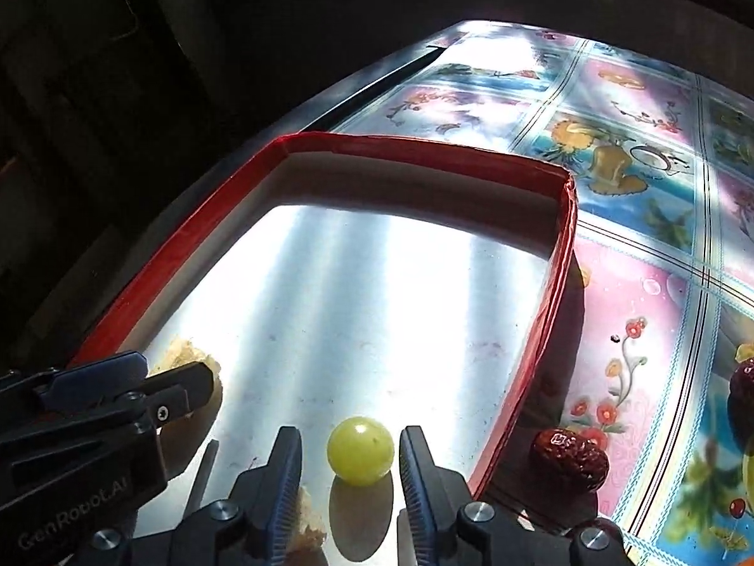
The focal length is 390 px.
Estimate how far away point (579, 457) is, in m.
0.104
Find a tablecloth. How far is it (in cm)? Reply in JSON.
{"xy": [650, 303], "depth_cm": 14.2}
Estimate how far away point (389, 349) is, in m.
0.165
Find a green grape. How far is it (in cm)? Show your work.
Location: (359, 450)
Edges: (360, 416), (360, 487)
Size in the image = 487 - 416 = 71 px
Actual size ≈ 2.4 cm
Depth = focal length * actual size / size in the image = 390 * 2.4 / 71 = 13.2 cm
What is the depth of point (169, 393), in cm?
12.6
